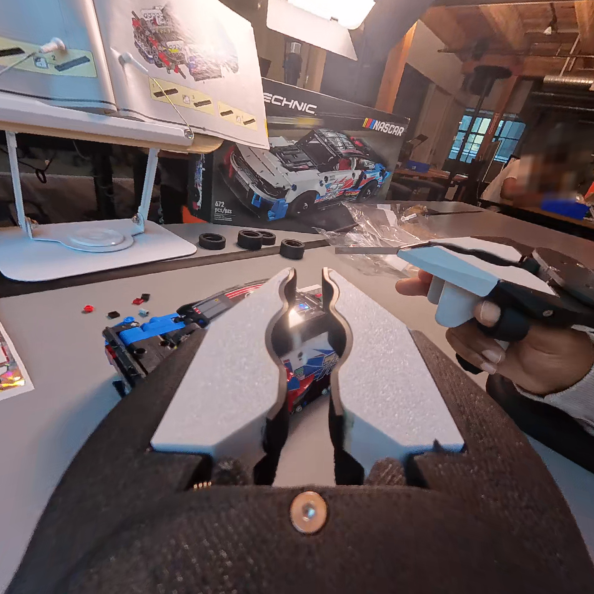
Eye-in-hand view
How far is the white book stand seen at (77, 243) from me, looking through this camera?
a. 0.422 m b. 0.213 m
a

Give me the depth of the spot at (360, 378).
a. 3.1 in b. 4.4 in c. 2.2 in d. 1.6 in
a

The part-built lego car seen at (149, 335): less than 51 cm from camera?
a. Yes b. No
a

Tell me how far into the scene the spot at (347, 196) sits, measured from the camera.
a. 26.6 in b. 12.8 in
a

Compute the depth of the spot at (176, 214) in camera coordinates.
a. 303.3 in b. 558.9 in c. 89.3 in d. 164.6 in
c

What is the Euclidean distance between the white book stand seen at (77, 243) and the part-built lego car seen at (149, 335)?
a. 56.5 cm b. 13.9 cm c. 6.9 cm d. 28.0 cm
d

